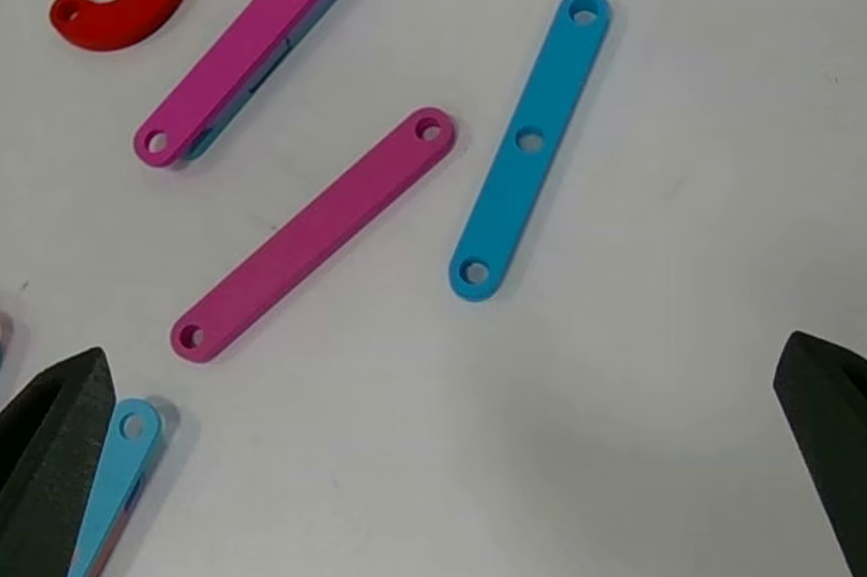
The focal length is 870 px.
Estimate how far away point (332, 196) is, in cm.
31.0
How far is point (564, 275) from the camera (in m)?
0.292
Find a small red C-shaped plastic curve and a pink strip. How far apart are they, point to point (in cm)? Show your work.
Small red C-shaped plastic curve: at (96, 24), depth ≈ 35.1 cm
Pink strip: at (416, 144), depth ≈ 30.6 cm
Offset across the image ≈ 14.2 cm
Depth offset = 35.1 − 30.6 = 4.5 cm
Distance = √(offset across the image² + depth offset²) = √(14.2² + 4.5²) = 14.9 cm
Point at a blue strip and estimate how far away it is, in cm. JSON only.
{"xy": [570, 48], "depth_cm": 30.0}
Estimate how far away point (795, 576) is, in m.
0.257
